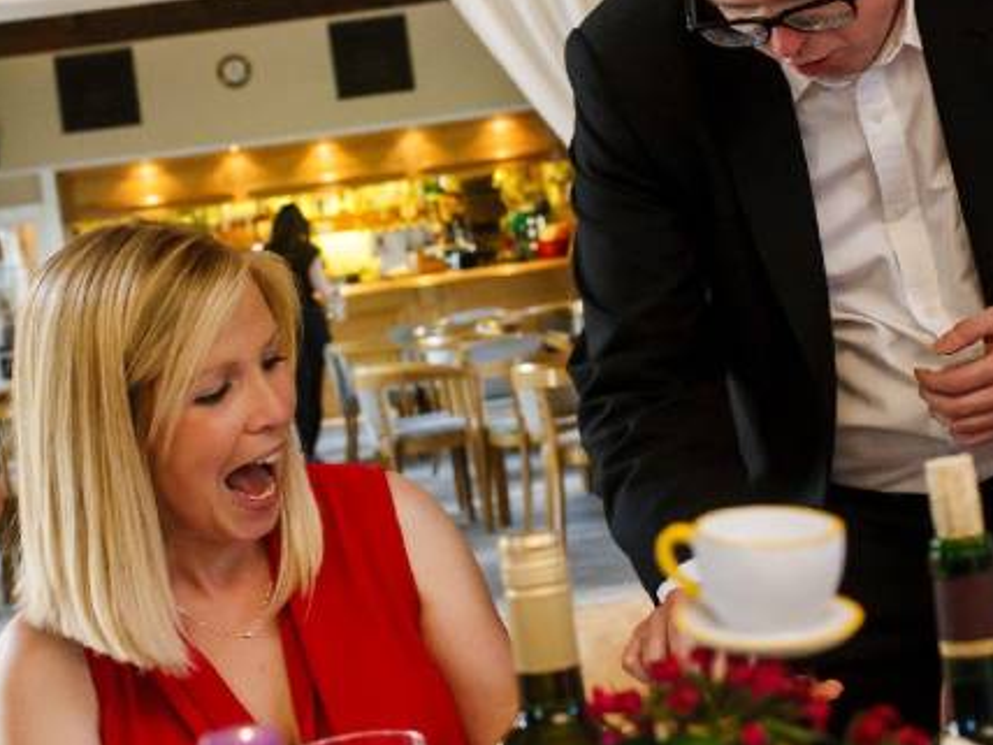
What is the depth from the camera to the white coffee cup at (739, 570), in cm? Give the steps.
Opposite edges: (655, 555), (845, 555)
True span across the line of sight ~ 8.0 cm
Span in pixels = 845 - 655 = 190 px
Focal length ~ 2020 px
Depth = focal length * true span / span in pixels = 2020 * 8.0 / 190 = 85.1 cm
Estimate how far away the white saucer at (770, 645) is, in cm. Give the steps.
Opposite edges: (677, 628), (862, 625)
True span across the line of sight ~ 7.9 cm
Span in pixels = sqrt((862 - 677)**2 + (628 - 625)**2) = 185 px
Depth = focal length * true span / span in pixels = 2020 * 7.9 / 185 = 86.3 cm
